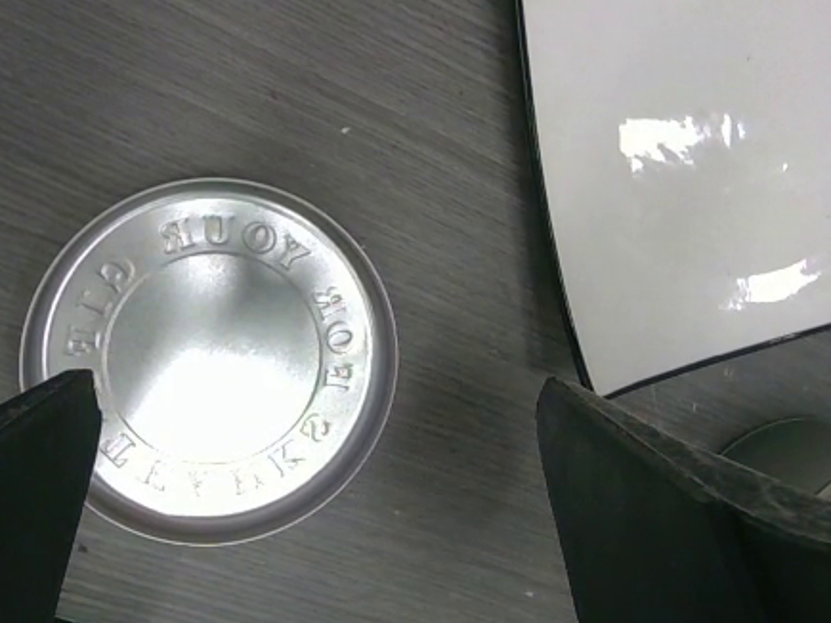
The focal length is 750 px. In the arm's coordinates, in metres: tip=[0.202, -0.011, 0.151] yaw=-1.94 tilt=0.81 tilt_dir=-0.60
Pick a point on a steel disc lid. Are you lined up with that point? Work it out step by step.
Steel disc lid: at (226, 316)
Going straight down, the gripper lands at: (230, 314)
Error right in the picture: about -0.002 m
Error up in the picture: about -0.002 m
Picture right, in the arm's axes = (cos(yaw), sin(yaw)) = (cos(-1.94), sin(-1.94)) = (-0.361, -0.933)
Picture up, in the arm's axes = (-sin(yaw), cos(yaw)) = (0.933, -0.361)
Move = error right * picture right + error up * picture up = -0.002 * (-0.361, -0.933) + (-0.002) * (0.933, -0.361) = (-0.001, 0.003) m
Goal = tip + move = (0.202, -0.011) + (-0.001, 0.003) = (0.201, -0.008) m
Length of the move = sqrt((-0.001)^2 + 0.003^2) = 0.003 m
Lined up (within 0.02 m)? 0.003 < 0.02, so yes
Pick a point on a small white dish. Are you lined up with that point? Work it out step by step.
Small white dish: at (728, 6)
Going straight down, the gripper lands at: (230, 314)
Error right in the picture: about 0.203 m
Error up in the picture: about 0.127 m
Picture right, in the arm's axes = (cos(yaw), sin(yaw)) = (cos(-1.94), sin(-1.94)) = (-0.361, -0.933)
Picture up, in the arm's axes = (-sin(yaw), cos(yaw)) = (0.933, -0.361)
Move = error right * picture right + error up * picture up = 0.203 * (-0.361, -0.933) + 0.127 * (0.933, -0.361) = (0.045, -0.235) m
Goal = tip + move = (0.202, -0.011) + (0.045, -0.235) = (0.247, -0.246) m
Length of the move = sqrt(0.045^2 + (-0.235)^2) = 0.239 m
Lined up (within 0.02 m)? 0.239 >= 0.02, so no
